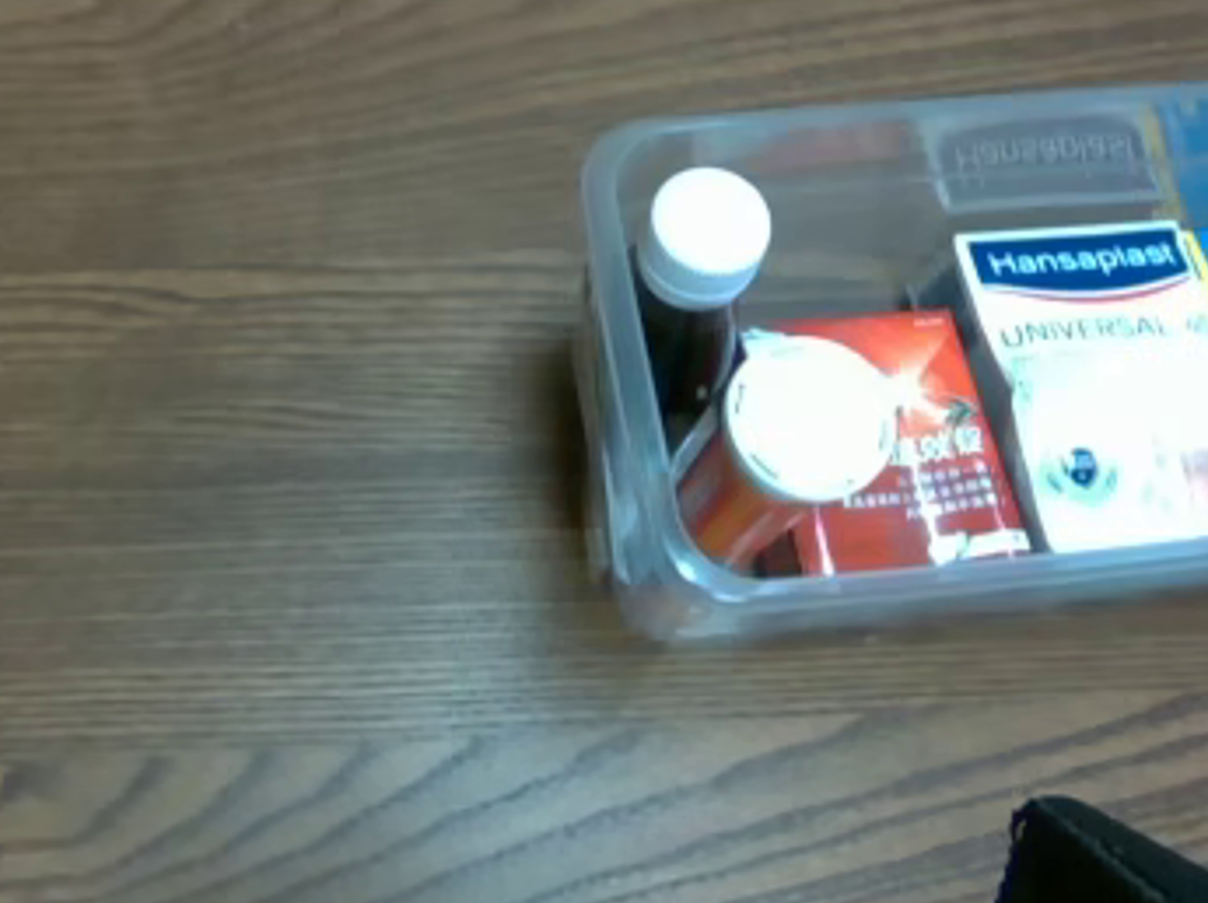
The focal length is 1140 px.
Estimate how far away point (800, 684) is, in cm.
34.7
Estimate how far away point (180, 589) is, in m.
0.345
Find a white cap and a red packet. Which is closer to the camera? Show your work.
White cap: at (705, 239), depth ≈ 27.1 cm
Red packet: at (929, 516), depth ≈ 33.2 cm
Depths: 27.1 < 33.2
Closer: white cap
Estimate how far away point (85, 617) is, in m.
0.340
